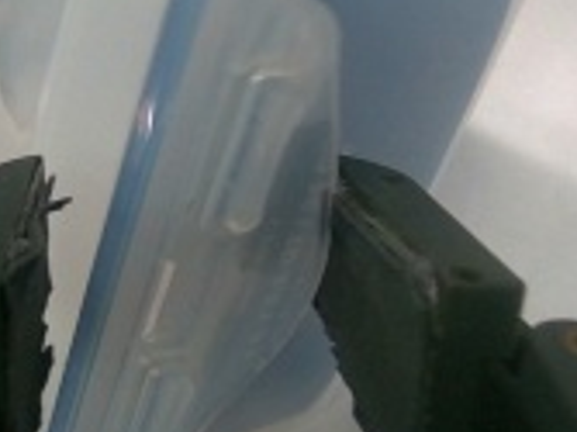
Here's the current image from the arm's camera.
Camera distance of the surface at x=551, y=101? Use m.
about 0.176 m
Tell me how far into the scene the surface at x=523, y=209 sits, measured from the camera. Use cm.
about 16.9 cm
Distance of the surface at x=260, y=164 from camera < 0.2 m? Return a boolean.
true
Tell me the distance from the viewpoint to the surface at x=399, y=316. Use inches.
about 3.2 in
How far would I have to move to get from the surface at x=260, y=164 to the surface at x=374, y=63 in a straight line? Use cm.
about 2.6 cm
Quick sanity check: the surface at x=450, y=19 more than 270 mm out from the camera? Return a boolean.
false
